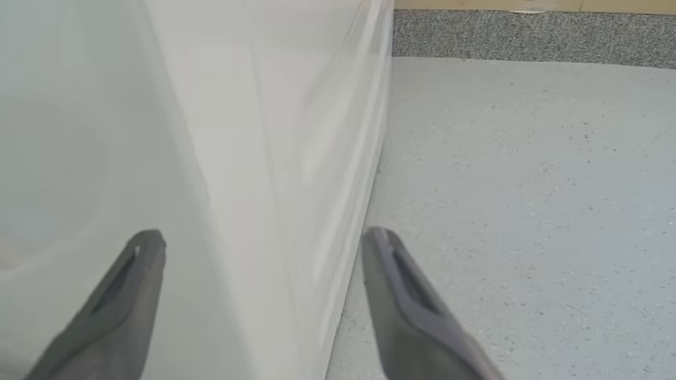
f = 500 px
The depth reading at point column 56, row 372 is 6.8 cm.
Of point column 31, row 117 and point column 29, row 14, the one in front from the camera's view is point column 29, row 14.
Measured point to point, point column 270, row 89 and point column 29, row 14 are 9.9 cm apart.
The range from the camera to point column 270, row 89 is 19.3 cm.
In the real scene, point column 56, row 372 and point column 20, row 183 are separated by 11.6 cm, point to point.
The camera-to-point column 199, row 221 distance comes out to 15.4 cm.
